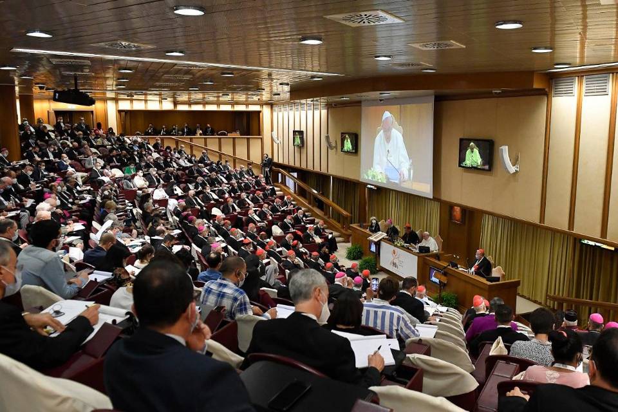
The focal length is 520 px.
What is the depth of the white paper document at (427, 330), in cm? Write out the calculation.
Edge pixels: (415, 327), (436, 329)
True size ≈ 19.0 cm
Apparent size = √((436 − 415)² + (329 − 327)²) = 21 px
Distance from the camera = focal length × true size ÷ apparent size = 520 × 19.0 ÷ 21 = 470.5 cm
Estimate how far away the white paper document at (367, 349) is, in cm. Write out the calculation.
Edge pixels: (334, 333), (395, 338)
True size ≈ 32.8 cm
Apparent size = √((395 − 334)² + (338 − 333)²) = 61 px
Distance from the camera = focal length × true size ÷ apparent size = 520 × 32.8 ÷ 61 = 279.6 cm
